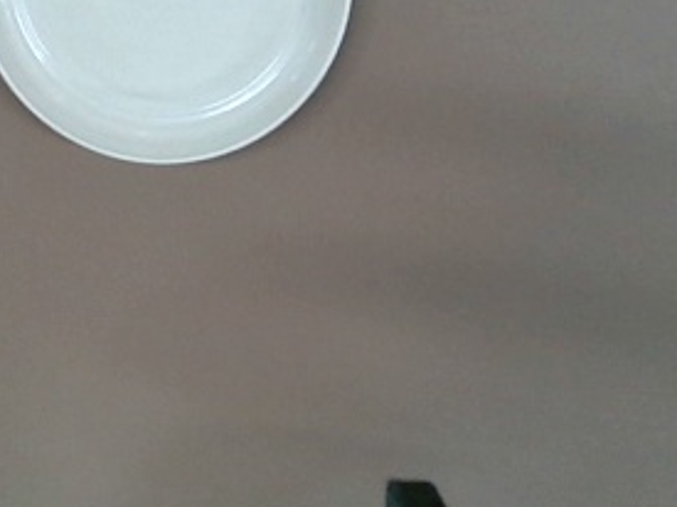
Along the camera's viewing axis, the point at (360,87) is 21.2 in out.
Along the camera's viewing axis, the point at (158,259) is 22.5 in out.
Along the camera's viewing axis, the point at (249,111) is 20.7 in out.
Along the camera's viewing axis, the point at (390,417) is 25.1 in out.
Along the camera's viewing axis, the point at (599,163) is 22.7 in out.
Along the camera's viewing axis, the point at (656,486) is 26.8 in out.
